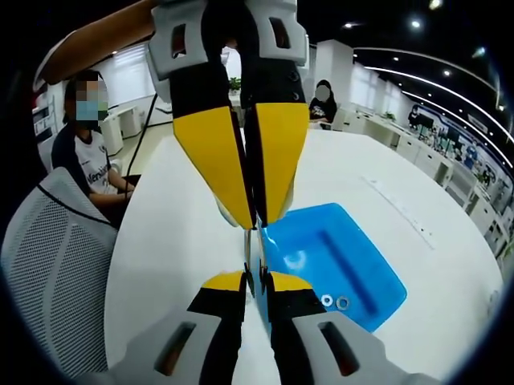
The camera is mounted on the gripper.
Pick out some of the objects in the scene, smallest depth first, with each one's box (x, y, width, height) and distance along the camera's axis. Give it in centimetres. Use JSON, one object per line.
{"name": "metal washer", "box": [321, 294, 12, 13], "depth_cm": 15.8}
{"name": "blue plastic tray", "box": [263, 204, 143, 128], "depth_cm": 22.4}
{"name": "green potted plant", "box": [229, 77, 12, 18], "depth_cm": 250.7}
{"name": "white cabinet", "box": [343, 113, 23, 21], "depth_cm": 253.2}
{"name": "white cabinet", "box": [116, 107, 25, 32], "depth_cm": 276.4}

